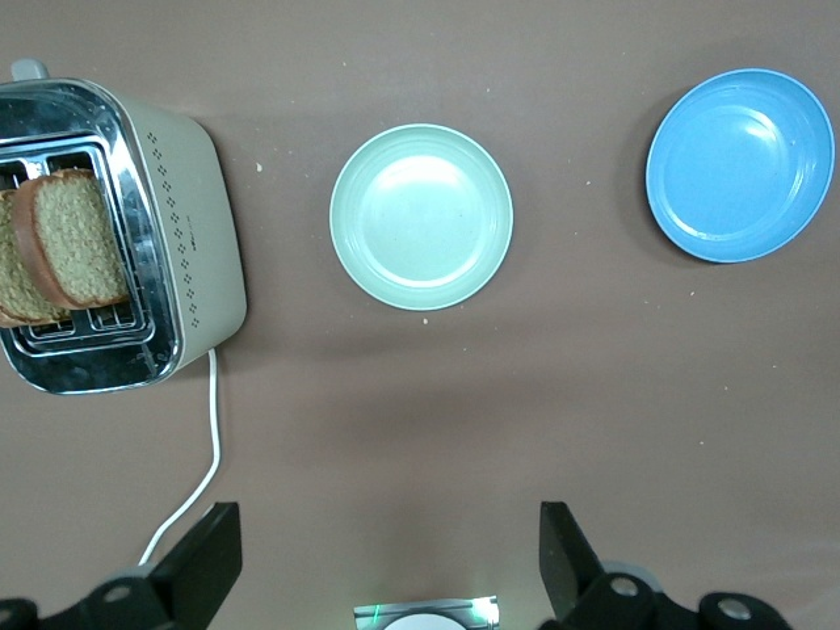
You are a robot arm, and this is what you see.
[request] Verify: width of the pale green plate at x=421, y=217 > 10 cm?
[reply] Yes.
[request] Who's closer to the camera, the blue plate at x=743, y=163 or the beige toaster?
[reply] beige toaster
